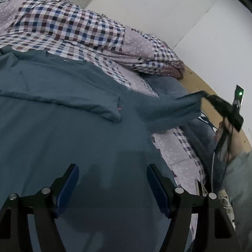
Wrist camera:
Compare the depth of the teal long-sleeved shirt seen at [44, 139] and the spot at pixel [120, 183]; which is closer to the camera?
The teal long-sleeved shirt seen at [44, 139], by the look of it.
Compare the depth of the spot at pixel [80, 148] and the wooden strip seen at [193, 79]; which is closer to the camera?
The spot at pixel [80, 148], by the look of it.
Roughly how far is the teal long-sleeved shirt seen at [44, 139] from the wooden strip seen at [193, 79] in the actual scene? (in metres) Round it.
They're about 1.19 m apart.
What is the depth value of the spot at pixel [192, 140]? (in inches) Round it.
About 24 in.
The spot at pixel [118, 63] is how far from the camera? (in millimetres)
704 mm from the camera.
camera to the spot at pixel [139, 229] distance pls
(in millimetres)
It's 147 mm away.
